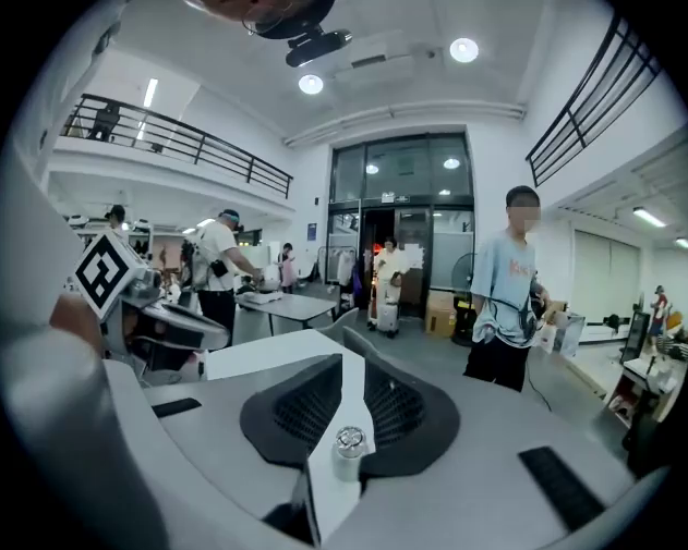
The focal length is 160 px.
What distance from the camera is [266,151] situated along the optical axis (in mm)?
3370

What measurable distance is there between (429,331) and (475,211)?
2438mm

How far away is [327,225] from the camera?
4061 millimetres

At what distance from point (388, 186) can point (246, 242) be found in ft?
14.39

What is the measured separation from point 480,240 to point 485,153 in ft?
5.94

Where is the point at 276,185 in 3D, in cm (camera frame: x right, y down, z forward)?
(-179.5, -234.5, 388.0)

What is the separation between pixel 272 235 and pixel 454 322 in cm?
490.7

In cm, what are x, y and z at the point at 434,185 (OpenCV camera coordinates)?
(191.1, -191.2, 297.5)

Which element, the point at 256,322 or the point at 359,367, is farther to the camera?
the point at 256,322

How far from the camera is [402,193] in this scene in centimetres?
328.9

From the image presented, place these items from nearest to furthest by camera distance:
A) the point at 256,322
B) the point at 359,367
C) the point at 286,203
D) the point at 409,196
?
the point at 359,367 < the point at 256,322 < the point at 409,196 < the point at 286,203

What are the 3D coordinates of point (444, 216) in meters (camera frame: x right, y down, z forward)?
(2.084, -1.234, 2.998)

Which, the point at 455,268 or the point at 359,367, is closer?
the point at 359,367

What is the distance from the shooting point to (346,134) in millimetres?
3360

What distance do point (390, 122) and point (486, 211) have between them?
9.357 ft

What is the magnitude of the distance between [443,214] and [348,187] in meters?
2.32

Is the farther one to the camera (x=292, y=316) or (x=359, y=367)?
(x=292, y=316)

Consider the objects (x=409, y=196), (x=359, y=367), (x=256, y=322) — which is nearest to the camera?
(x=359, y=367)

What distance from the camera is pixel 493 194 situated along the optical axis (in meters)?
2.18

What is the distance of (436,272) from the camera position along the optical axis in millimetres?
3127

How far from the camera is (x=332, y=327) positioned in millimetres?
1180

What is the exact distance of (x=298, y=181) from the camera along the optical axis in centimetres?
413.3

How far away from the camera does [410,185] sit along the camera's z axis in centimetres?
319.9
